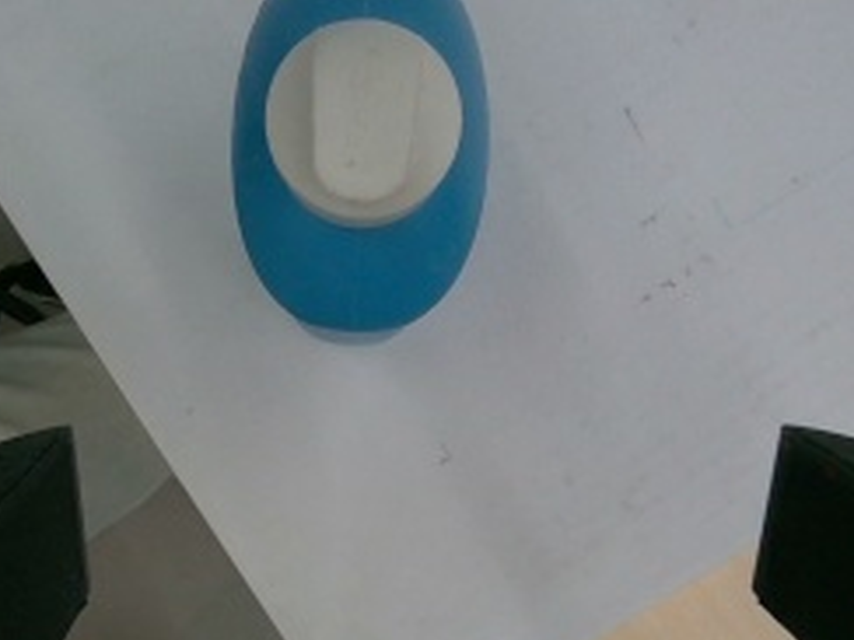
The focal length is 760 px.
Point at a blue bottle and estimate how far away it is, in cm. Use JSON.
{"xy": [362, 110], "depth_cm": 11.7}
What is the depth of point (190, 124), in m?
0.308
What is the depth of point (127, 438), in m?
0.476
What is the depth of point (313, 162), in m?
0.122
